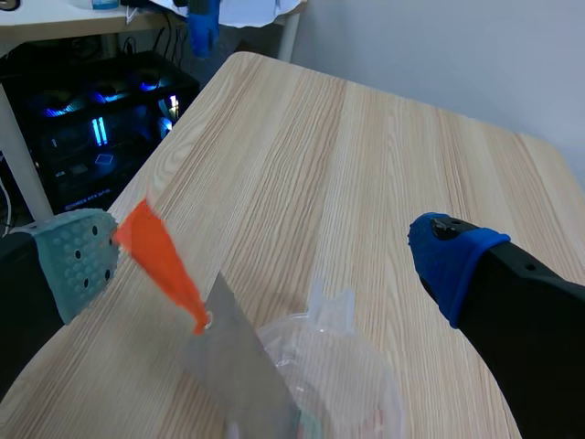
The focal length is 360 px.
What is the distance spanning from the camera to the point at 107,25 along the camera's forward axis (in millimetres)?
602

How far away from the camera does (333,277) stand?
34.1 centimetres

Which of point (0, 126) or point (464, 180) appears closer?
point (464, 180)

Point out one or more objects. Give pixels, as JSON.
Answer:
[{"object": "clear empty beaker", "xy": [333, 385]}, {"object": "grey metal strip", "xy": [239, 361]}]

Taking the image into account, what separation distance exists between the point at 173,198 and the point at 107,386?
18.4 centimetres

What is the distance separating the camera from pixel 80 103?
2.695 feet

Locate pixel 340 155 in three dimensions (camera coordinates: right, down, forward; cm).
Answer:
(5.6, -8.2, 47.3)

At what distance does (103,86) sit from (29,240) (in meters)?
0.957

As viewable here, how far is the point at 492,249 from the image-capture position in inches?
3.19

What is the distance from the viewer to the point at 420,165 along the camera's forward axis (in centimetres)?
49.6

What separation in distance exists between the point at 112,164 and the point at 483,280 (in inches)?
44.34

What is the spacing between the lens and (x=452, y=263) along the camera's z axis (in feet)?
0.300

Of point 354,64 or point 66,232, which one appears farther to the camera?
point 354,64

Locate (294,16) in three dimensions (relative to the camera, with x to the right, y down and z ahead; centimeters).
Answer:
(-0.8, -47.6, 84.0)

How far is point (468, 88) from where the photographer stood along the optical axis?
2.233ft

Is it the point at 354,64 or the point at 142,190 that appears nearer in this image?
the point at 142,190

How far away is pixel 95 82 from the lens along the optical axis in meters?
0.886

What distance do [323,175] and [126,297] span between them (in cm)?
25.5
